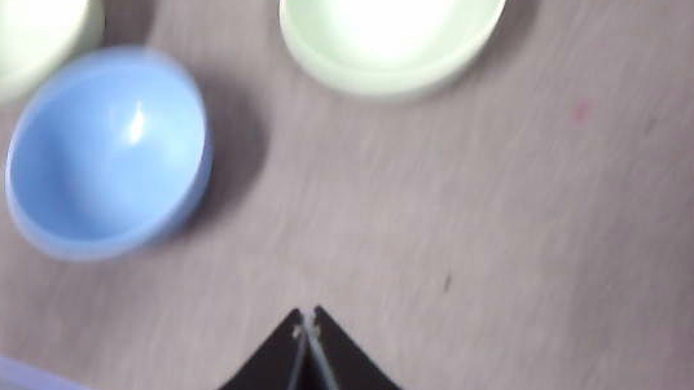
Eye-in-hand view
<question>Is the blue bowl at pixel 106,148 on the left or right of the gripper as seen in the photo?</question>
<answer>left</answer>
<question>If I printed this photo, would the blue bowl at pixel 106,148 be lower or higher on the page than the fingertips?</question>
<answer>higher</answer>
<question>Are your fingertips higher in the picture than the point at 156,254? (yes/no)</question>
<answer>no</answer>
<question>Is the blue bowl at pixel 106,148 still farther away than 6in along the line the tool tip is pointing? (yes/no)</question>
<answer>yes</answer>
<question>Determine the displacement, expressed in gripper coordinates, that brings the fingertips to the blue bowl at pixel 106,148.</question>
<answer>5.7in left; 1.5in down; 11.6in forward</answer>
